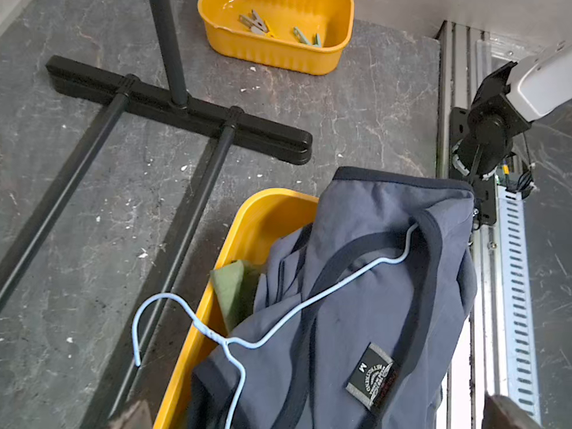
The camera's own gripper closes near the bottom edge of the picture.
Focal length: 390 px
Q1. Is the large yellow bin at pixel (276, 212) located on the left relative to the gripper in this image?
A1. yep

Q2. Is the gripper going to be short of the large yellow bin at pixel (276, 212) even after moving 20 cm in the direction it points?
A2. yep

